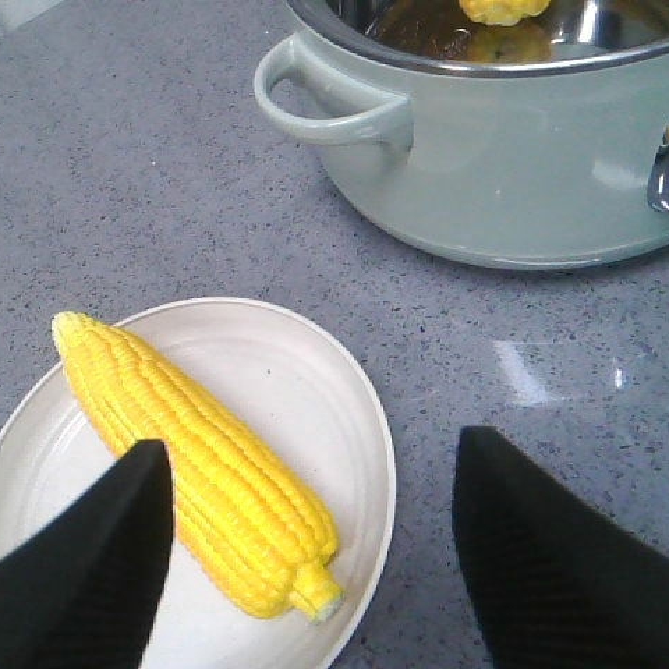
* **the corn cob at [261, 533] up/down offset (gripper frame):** 10.5 centimeters down
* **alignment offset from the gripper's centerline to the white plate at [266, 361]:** 1.9 centimeters to the left and 8.0 centimeters down
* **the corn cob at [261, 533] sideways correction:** 1.7 centimeters to the left
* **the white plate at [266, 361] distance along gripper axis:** 21.0 centimeters
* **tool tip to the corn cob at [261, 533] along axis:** 11.2 centimeters
